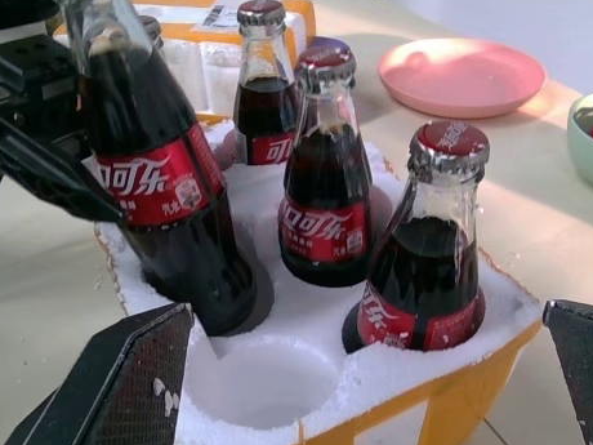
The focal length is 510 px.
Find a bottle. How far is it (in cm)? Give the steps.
Pixel: (151, 150)
Endpoints: (101, 174), (202, 133)
Apparent size = √((202 - 101)² + (174 - 133)²) = 109 px
True size ≈ 4.8 cm
Depth = focal length · true size / apparent size = 510 · 4.8 / 109 = 22.5 cm
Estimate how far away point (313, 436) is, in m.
0.19
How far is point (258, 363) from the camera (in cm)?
24.8
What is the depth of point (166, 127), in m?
0.21
